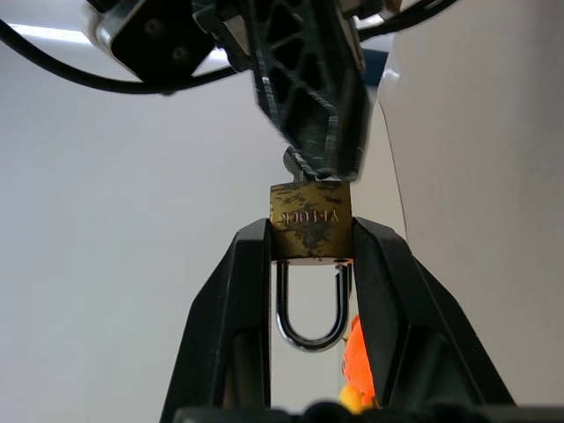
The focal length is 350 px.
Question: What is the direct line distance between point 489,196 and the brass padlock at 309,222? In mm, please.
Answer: 196 millimetres

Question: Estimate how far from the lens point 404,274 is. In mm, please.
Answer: 70 millimetres

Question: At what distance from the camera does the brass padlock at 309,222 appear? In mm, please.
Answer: 96 millimetres

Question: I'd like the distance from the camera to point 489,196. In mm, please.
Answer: 237 millimetres

